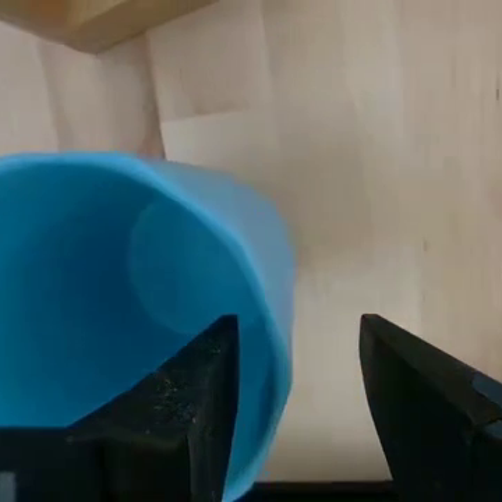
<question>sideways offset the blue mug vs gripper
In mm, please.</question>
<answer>left by 58 millimetres</answer>
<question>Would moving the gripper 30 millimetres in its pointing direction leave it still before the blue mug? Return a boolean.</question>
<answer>true</answer>
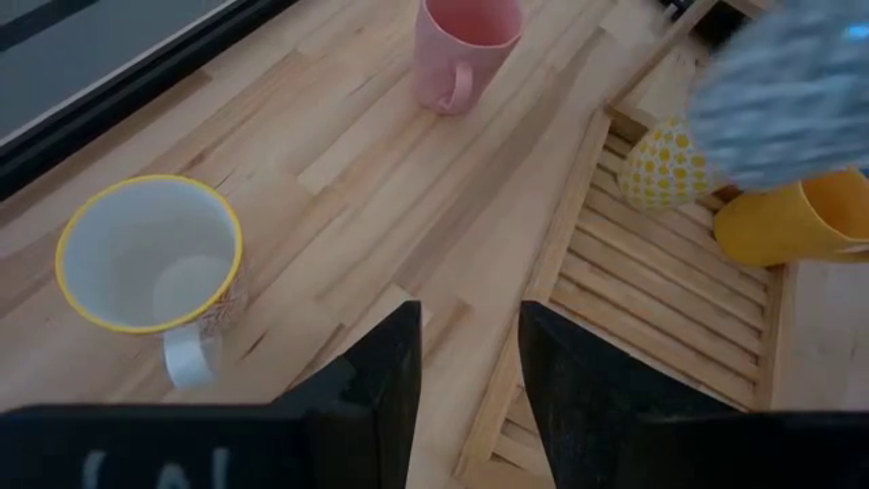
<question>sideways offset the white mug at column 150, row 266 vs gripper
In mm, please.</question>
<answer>left by 210 millimetres</answer>
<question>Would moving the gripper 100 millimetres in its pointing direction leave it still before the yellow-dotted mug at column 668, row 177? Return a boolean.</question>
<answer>true</answer>
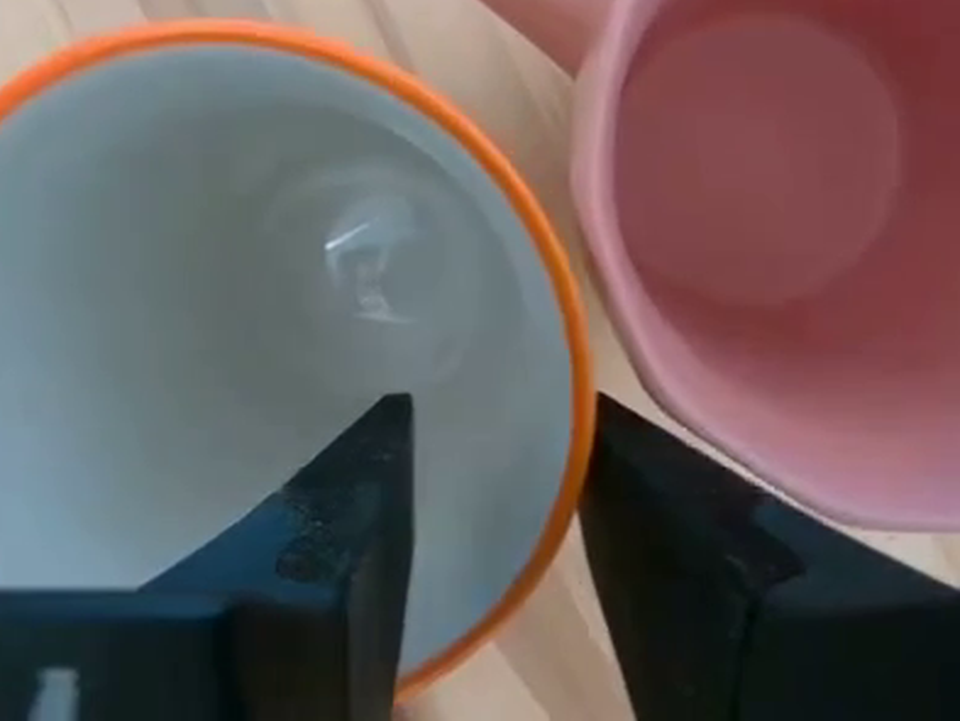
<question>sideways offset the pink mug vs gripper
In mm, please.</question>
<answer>right by 82 millimetres</answer>
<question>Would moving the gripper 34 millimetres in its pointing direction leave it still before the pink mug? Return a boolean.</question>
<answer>true</answer>
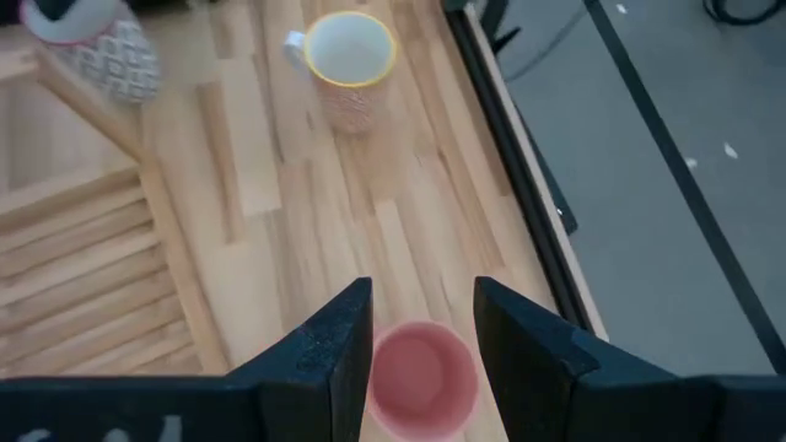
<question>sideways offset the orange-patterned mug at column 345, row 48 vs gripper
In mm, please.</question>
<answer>left by 60 millimetres</answer>
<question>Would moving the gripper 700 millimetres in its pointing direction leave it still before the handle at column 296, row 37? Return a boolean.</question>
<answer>false</answer>
